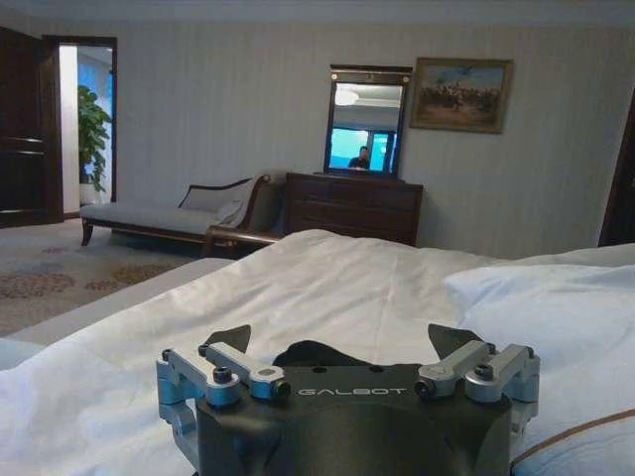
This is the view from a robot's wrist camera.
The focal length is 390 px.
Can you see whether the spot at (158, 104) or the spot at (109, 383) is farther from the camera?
The spot at (158, 104).
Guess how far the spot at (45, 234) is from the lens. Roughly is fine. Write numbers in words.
Three hundred eighty-three centimetres.
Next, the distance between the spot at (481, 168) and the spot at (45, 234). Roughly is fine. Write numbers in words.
Four hundred nineteen centimetres.
